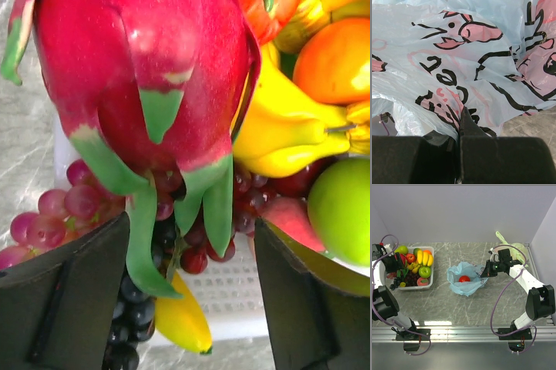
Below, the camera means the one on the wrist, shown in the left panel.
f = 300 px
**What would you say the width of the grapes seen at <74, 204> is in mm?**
18 millimeters

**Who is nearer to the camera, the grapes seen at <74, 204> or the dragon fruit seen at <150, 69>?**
the dragon fruit

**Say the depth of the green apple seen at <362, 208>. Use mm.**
196 millimeters

